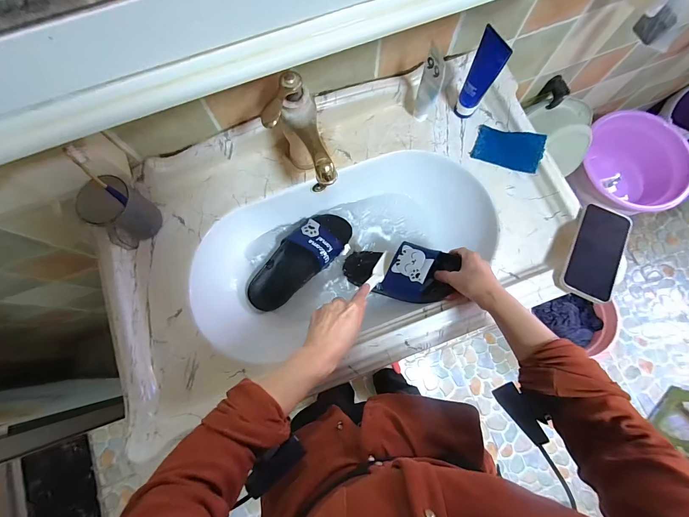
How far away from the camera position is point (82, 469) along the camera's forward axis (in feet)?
3.87

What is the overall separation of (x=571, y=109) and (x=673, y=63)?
1.290ft

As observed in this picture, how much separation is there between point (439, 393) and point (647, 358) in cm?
89.8

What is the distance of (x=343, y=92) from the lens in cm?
56.3

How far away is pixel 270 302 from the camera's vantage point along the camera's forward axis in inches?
24.91

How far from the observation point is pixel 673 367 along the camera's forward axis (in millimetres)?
1291

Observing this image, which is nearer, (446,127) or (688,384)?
(446,127)

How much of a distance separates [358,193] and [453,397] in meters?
0.99

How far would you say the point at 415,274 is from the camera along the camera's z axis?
54.5 cm

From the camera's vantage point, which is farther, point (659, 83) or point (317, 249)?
point (659, 83)

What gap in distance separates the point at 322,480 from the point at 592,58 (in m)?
1.07

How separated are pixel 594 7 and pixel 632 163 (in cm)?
81.0

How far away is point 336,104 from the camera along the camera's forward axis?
1.862ft

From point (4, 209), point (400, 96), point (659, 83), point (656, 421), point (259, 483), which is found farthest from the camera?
point (656, 421)

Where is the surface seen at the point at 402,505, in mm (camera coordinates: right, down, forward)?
(34, 146, 186)

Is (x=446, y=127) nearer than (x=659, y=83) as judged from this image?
Yes

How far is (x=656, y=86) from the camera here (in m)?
1.07

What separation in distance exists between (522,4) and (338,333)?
24.29 inches

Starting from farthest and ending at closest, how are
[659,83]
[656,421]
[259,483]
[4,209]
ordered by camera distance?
[656,421] > [659,83] > [4,209] > [259,483]

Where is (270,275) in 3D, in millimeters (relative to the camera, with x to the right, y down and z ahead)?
(-149, 33, 633)

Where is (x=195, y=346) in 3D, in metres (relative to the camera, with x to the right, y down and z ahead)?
(-0.250, 0.147, 0.523)

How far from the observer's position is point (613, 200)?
1.00m

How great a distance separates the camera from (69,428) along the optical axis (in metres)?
0.48
